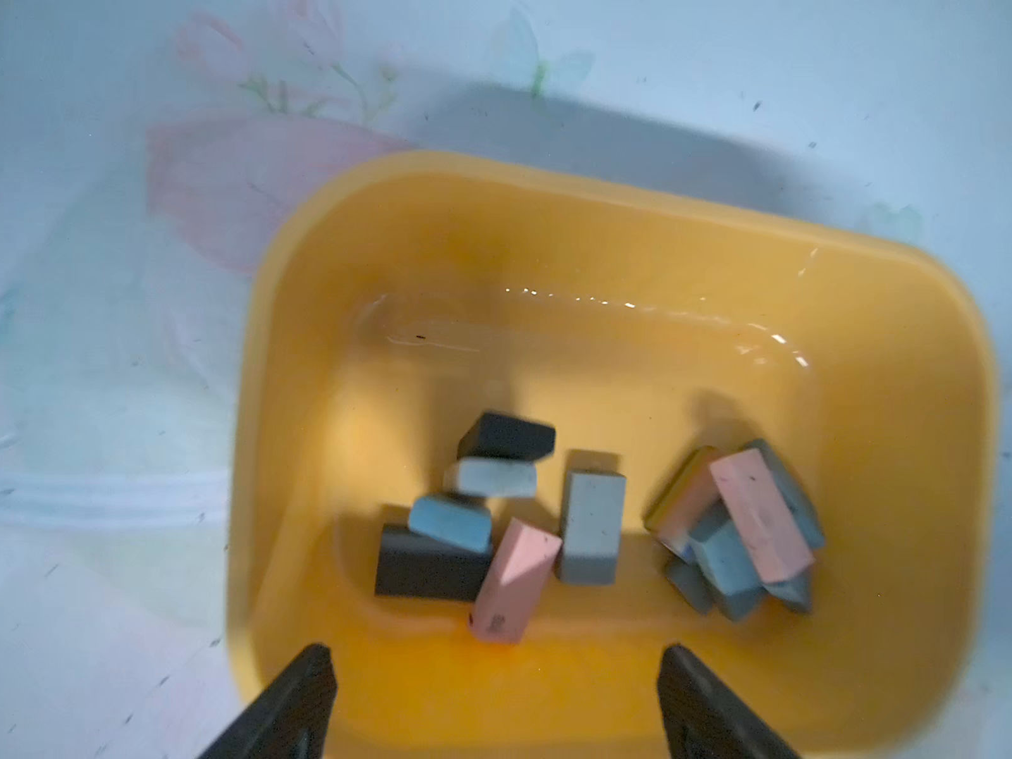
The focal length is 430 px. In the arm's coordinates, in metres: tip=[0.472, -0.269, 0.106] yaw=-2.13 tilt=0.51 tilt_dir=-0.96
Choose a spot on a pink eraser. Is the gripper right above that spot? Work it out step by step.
Pink eraser: at (514, 583)
Where the gripper would land: (462, 538)
Offset right in the image: about 0.020 m
Offset up in the image: about -0.017 m
Image right, in the arm's axes = (cos(yaw), sin(yaw)) = (cos(-2.13), sin(-2.13)) = (-0.531, -0.848)
Image up, in the arm's axes = (-sin(yaw), cos(yaw)) = (0.848, -0.531)
Move = offset right * image right + offset up * image up = 0.020 * (-0.531, -0.848) + (-0.017) * (0.848, -0.531) = (-0.025, -0.008) m
Goal = tip + move = (0.472, -0.269) + (-0.025, -0.008) = (0.447, -0.277) m
Distance to move = sqrt((-0.025)^2 + (-0.008)^2) = 0.026 m
Lined up (within 0.02 m)? 0.026 >= 0.02, so no
